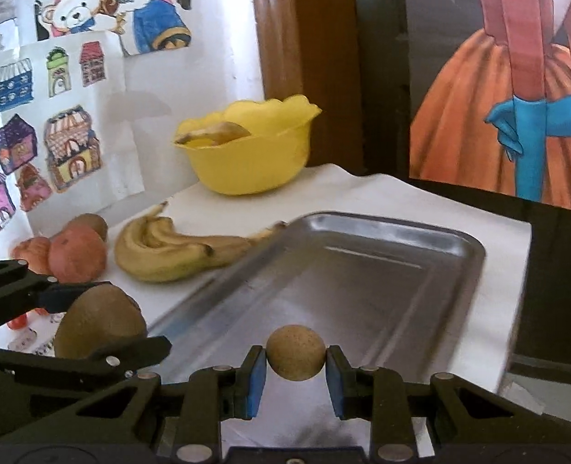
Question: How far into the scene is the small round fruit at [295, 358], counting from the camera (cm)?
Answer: 13.3 centimeters

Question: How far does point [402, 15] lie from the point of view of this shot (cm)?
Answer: 56.6 centimeters

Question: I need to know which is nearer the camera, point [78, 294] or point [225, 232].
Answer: point [78, 294]

